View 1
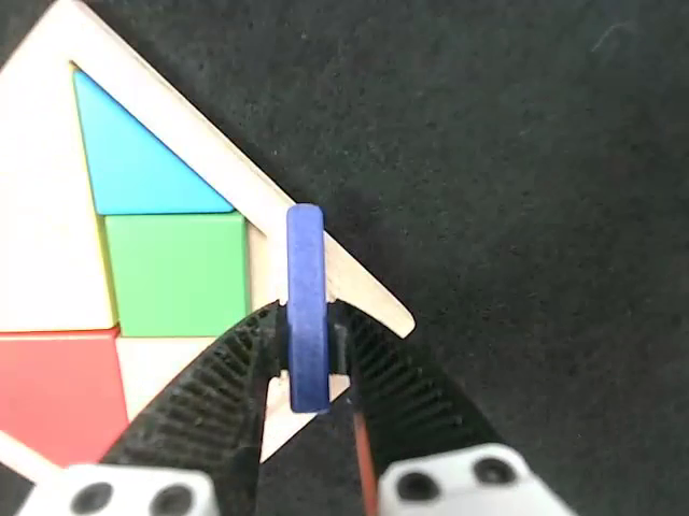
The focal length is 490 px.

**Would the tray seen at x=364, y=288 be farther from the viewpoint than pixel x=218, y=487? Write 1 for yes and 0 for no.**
1

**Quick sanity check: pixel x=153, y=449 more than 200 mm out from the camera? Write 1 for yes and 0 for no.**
0

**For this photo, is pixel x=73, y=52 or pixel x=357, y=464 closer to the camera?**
Pixel x=73, y=52.

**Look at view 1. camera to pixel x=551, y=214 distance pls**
148 mm.

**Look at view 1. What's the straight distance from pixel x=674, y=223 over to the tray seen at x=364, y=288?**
99 mm.

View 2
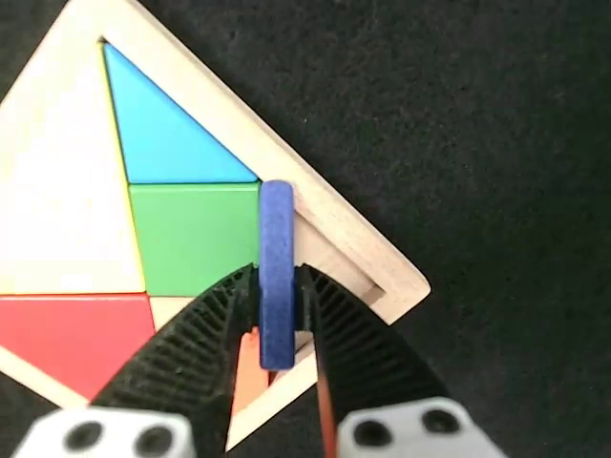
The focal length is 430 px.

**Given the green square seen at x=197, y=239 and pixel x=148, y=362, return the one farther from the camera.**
The green square seen at x=197, y=239.

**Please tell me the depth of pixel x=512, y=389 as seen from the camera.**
159 mm.

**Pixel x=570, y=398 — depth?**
162 mm.

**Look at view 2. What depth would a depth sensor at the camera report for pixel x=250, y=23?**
110 mm.

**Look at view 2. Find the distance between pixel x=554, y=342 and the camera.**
151 mm.

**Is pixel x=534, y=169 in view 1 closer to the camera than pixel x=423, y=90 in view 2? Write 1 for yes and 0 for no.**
0

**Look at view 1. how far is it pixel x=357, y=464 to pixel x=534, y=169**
114 mm.

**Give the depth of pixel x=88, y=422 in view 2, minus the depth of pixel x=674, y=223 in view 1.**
-76 mm.

